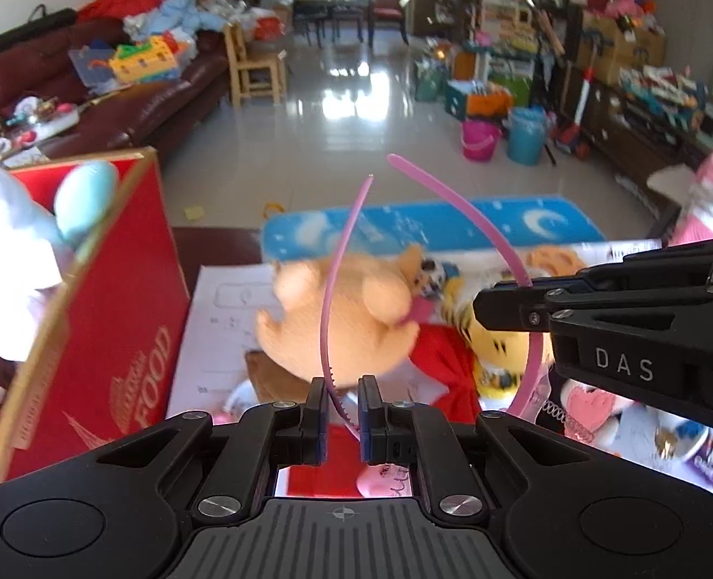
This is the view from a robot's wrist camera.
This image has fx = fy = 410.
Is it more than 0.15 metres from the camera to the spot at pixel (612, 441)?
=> yes
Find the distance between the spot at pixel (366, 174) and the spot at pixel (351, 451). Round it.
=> ~1.62 metres
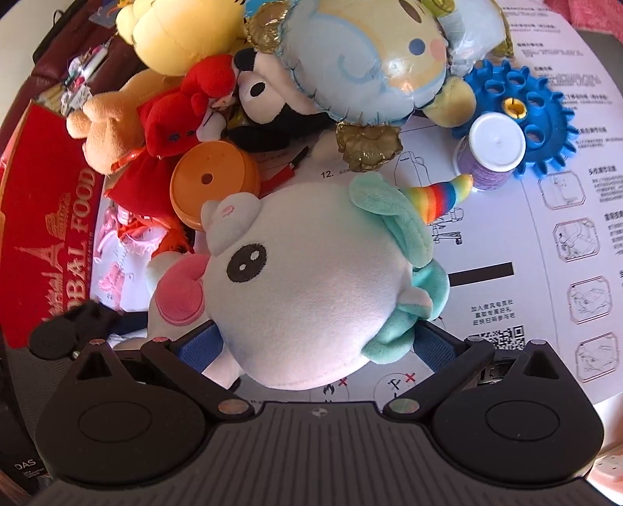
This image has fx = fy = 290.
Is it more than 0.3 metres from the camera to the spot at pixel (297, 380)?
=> no
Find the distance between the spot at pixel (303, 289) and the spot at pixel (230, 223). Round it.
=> ~0.06 metres
